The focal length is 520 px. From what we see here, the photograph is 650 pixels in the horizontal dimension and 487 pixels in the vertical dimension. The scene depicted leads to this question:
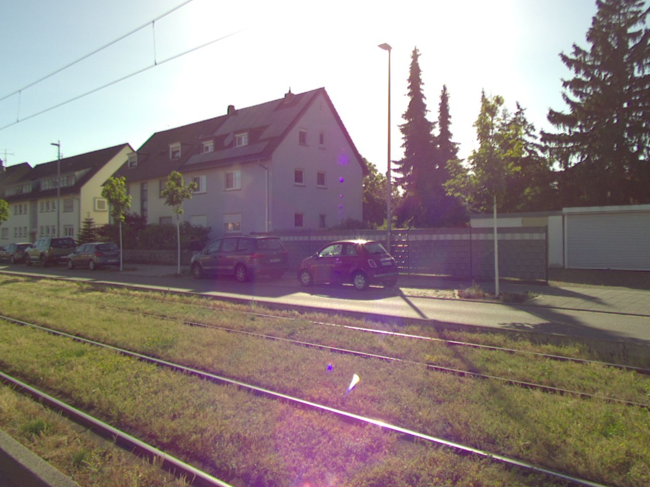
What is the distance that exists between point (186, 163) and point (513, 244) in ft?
95.2

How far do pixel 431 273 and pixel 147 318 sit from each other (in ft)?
35.3

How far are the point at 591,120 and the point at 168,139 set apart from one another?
35.3 m

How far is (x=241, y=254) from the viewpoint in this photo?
19.0 metres

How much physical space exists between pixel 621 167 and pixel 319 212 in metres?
20.3

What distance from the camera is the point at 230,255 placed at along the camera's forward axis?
64.3 ft

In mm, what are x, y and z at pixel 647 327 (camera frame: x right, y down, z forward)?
(5676, 1442, 9126)

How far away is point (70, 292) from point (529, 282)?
14.5m

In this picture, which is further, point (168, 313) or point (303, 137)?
point (303, 137)

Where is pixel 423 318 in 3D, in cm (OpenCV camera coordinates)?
(194, 144, 1029)

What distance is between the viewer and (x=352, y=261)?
1575 cm

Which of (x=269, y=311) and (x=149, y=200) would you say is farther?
(x=149, y=200)

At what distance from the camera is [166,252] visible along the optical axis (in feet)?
101

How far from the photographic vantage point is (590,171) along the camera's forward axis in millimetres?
33121

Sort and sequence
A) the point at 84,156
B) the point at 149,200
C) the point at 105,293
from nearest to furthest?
the point at 105,293 < the point at 149,200 < the point at 84,156

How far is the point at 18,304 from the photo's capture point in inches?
503

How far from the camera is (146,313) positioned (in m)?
11.4

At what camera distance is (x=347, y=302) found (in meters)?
13.4

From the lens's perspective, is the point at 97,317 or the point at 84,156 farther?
the point at 84,156

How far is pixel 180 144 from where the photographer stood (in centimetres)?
4214

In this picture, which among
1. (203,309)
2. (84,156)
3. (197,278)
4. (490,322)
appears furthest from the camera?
(84,156)

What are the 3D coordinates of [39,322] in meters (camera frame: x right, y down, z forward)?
(-5.49, 1.47, 10.12)

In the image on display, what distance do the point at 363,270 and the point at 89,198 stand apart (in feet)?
148
